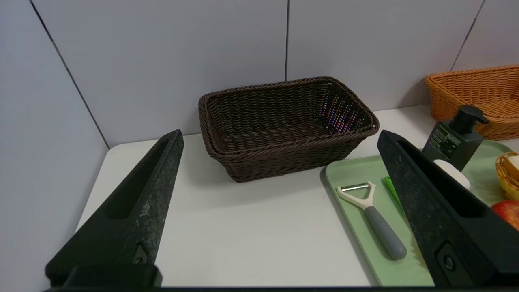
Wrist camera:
**Question:** quick one: does the peeler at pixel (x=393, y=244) move right or left to get to the brown basket at pixel (x=282, y=127)?
**Answer:** left

**Question:** With the brown basket at pixel (x=282, y=127) as the destination, does the peeler travel closer to the camera or farther from the camera?
**Answer:** farther

**Question:** The peeler remains still. In the picture, must the brown basket at pixel (x=282, y=127) travel down or up to get to it?
**Answer:** down

